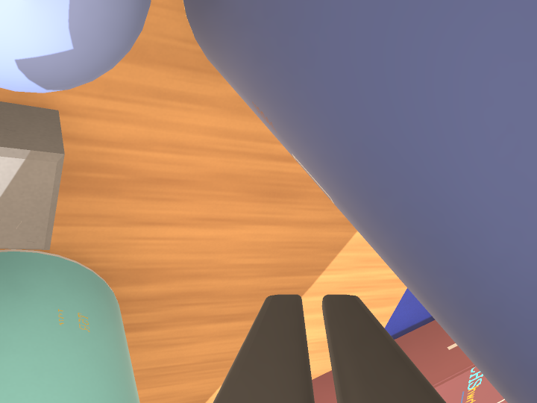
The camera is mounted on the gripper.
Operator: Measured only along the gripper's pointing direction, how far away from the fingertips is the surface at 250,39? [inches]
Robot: 0.3 inches
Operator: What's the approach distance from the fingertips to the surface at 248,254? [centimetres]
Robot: 7.3 centimetres
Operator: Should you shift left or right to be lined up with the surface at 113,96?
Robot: Left
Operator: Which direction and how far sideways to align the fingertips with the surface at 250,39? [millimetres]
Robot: Left: 11 millimetres
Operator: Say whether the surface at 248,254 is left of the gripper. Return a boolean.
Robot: True
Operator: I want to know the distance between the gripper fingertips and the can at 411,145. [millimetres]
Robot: 53 millimetres
